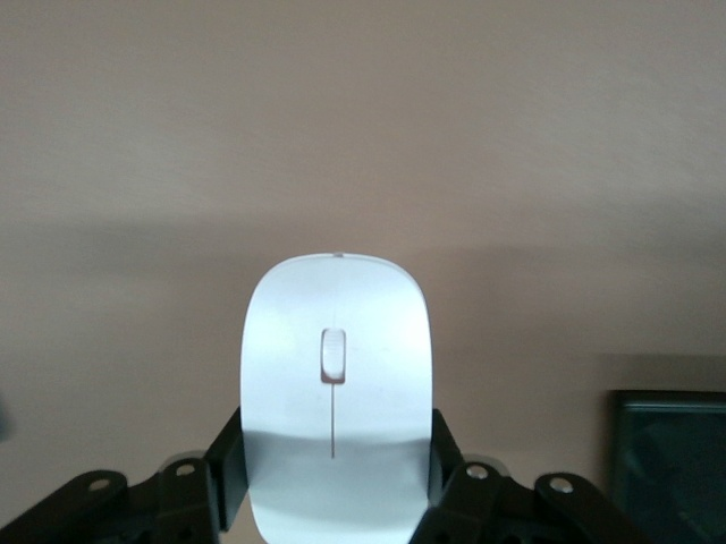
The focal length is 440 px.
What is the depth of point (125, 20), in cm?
22.0
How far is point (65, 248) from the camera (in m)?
0.25
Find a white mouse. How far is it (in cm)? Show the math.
Pixel: (336, 388)
Opposite edges: (241, 398), (431, 398)
Apparent size = 431 − 241 = 190 px
Real size ≈ 5.5 cm
Depth = focal length × real size / apparent size = 440 × 5.5 / 190 = 12.7 cm
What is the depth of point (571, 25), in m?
0.20
